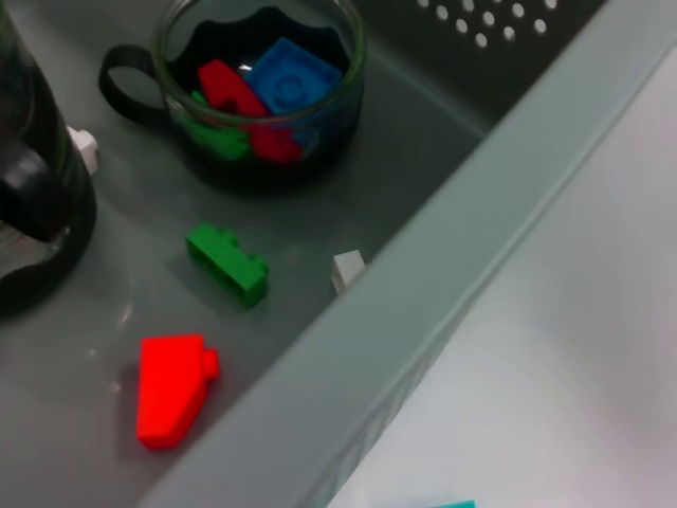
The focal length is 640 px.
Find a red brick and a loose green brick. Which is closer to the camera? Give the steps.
Red brick: at (169, 385), depth ≈ 18.8 cm
Loose green brick: at (229, 265), depth ≈ 20.9 cm
Depths: 18.8 < 20.9
Closer to the camera: red brick
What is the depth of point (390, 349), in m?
0.064
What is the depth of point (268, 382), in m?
0.062
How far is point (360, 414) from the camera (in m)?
0.061
